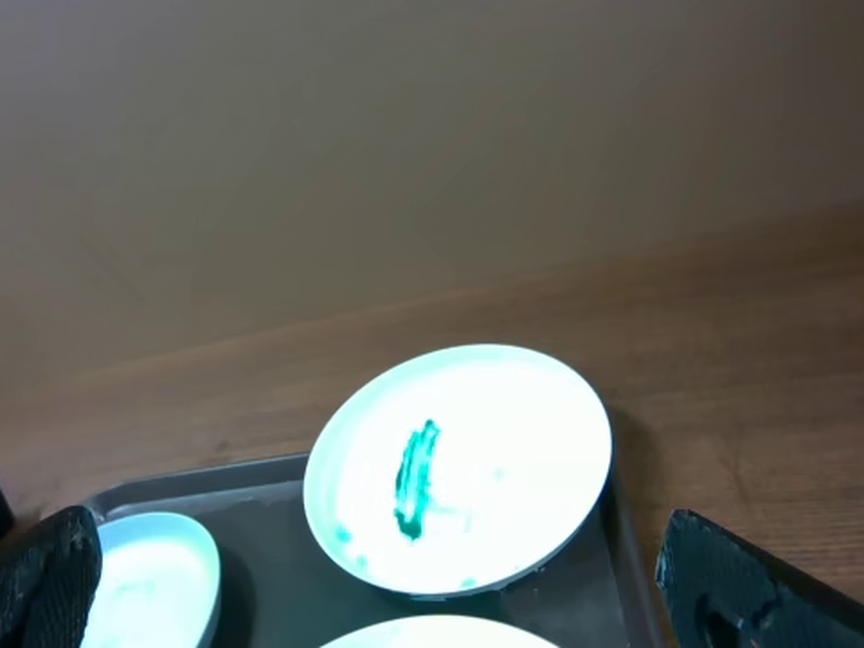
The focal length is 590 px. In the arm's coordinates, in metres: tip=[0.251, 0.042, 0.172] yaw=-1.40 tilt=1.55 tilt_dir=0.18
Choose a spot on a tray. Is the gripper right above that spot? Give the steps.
Tray: at (260, 485)
Spot straight below the gripper: below the picture
Error right in the picture ≈ -0.155 m
Error up in the picture ≈ 0.262 m
Picture right, in the arm's axes = (cos(yaw), sin(yaw)) = (cos(-1.40), sin(-1.40)) = (0.170, -0.985)
Picture up, in the arm's axes = (-sin(yaw), cos(yaw)) = (0.985, 0.170)
Move = error right · picture right + error up · picture up = -0.155 · (0.170, -0.985) + 0.262 · (0.985, 0.170) = (0.232, 0.197) m
Target = tip + move = (0.251, 0.042) + (0.232, 0.197) = (0.483, 0.239) m
Distance to move = √(0.232² + 0.197²) = 0.304 m
Lined up (within 0.02 m)? 0.304 ≥ 0.02, so no
